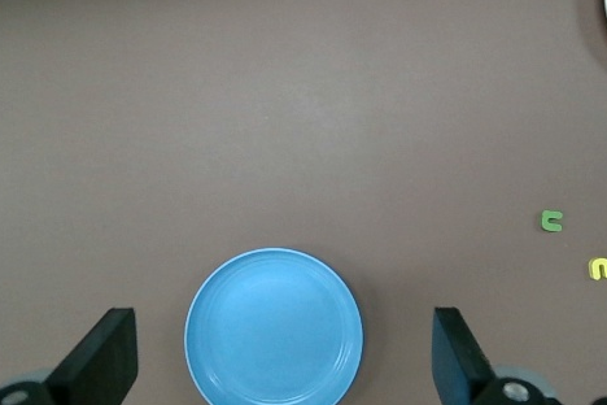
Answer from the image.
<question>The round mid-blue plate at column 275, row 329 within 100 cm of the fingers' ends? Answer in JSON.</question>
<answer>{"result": true}</answer>
